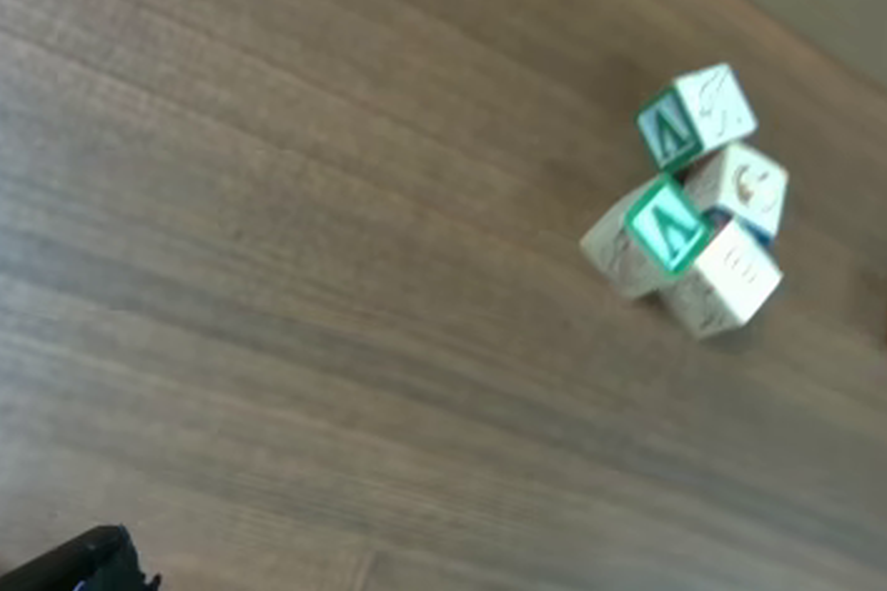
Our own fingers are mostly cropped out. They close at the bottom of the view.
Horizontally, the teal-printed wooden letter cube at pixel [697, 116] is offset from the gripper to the right.
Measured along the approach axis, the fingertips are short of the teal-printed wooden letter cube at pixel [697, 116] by 9 in.
